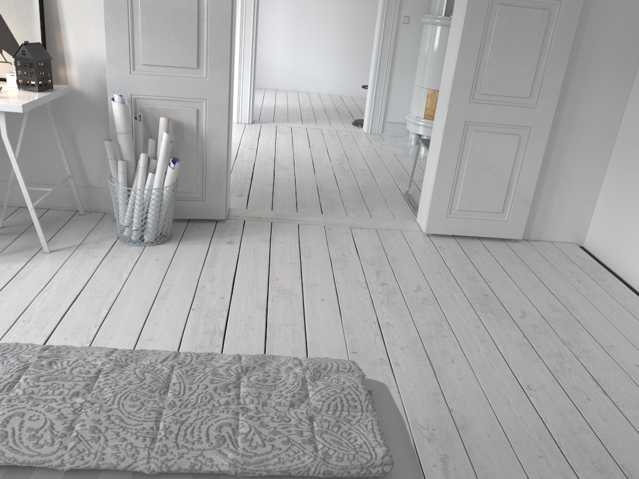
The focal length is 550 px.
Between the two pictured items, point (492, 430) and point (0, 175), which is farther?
point (0, 175)

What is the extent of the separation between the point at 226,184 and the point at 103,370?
2.43m

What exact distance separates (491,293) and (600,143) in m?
1.37

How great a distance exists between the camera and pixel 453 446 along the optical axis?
1.88 meters

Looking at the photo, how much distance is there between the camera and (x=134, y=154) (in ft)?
10.3

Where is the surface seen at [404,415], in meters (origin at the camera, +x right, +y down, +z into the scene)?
(0.31, 0.64, 2.01)

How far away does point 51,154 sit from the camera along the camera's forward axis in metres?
3.35

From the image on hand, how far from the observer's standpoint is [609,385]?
2307 mm

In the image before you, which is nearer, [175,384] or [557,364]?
[175,384]

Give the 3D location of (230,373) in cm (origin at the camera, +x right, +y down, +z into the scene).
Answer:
(-19, 29, 118)

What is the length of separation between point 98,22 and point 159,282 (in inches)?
60.0

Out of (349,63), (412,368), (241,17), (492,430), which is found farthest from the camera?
(349,63)

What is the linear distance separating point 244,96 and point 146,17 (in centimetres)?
329

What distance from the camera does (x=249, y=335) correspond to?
239 cm

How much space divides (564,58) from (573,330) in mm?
1613

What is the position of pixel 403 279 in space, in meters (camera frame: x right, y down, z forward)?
(0.46, 0.23, 3.03)

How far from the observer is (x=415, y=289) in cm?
294

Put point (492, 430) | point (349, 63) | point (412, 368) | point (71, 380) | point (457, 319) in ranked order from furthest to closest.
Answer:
point (349, 63)
point (457, 319)
point (412, 368)
point (492, 430)
point (71, 380)

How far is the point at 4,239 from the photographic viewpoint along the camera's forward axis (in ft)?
9.89

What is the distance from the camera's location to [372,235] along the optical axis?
3.58 metres

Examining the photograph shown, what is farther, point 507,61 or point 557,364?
point 507,61

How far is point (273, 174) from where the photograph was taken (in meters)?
4.60

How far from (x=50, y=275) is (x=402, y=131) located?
466 cm
